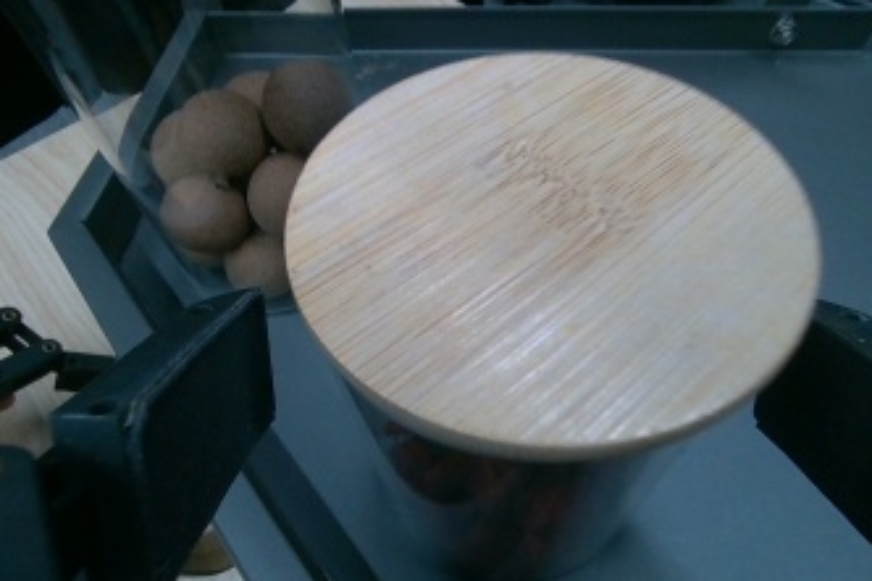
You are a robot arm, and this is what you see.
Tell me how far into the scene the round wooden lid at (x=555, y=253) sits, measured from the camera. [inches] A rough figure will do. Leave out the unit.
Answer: 3
